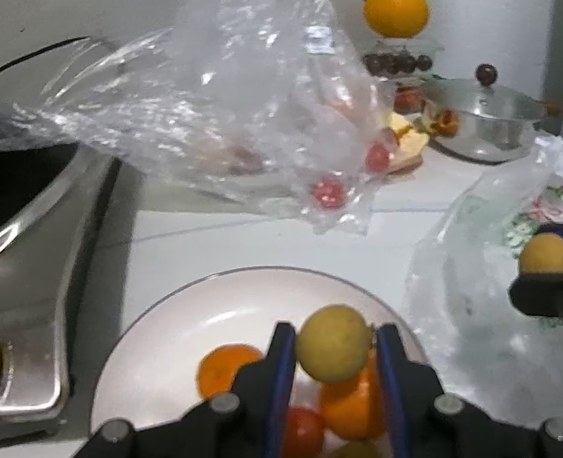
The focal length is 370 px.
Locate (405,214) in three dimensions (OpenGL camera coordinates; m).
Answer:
(0.111, 0.014, -0.317)

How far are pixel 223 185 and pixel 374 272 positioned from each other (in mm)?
156

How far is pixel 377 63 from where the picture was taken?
49.2cm

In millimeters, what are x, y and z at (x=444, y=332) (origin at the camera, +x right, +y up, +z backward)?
(99, -63, -201)

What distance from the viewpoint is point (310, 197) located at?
0.319 meters

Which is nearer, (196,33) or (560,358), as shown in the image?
(560,358)

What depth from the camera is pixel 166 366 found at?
20.0 cm

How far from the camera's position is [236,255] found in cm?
29.8

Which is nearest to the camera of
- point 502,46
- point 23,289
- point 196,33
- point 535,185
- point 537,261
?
point 537,261

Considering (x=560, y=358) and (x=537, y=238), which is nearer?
(x=537, y=238)

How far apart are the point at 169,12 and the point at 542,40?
2.764 ft

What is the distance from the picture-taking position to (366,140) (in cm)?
33.3

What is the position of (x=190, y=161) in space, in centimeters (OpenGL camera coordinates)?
(-8.3, 6.1, -32.3)

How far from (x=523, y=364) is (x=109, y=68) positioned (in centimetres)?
46.2

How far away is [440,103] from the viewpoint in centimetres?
37.2

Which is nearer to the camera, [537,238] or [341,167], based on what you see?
[537,238]

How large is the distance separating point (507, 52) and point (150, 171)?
0.793m

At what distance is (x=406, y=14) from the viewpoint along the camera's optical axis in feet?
1.411

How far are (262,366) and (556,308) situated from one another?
10.3 centimetres

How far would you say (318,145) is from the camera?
0.308m

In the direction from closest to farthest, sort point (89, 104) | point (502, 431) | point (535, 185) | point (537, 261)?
point (502, 431)
point (537, 261)
point (535, 185)
point (89, 104)

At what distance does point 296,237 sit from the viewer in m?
0.307

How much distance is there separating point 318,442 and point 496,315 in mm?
149
